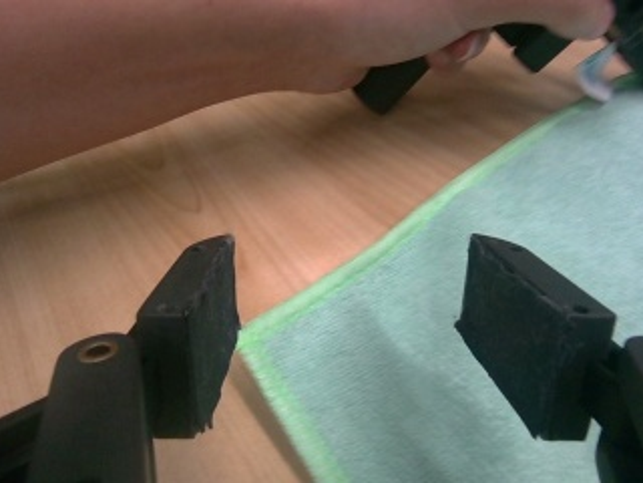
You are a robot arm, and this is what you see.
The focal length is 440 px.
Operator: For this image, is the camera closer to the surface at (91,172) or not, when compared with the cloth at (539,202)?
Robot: no
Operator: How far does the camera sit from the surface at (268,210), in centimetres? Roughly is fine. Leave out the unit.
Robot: 19
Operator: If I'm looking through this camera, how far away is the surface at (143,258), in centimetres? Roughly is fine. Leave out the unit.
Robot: 17
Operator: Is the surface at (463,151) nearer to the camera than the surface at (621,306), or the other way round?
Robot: surface at (621,306)
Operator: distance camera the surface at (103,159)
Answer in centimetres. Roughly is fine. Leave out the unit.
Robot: 22
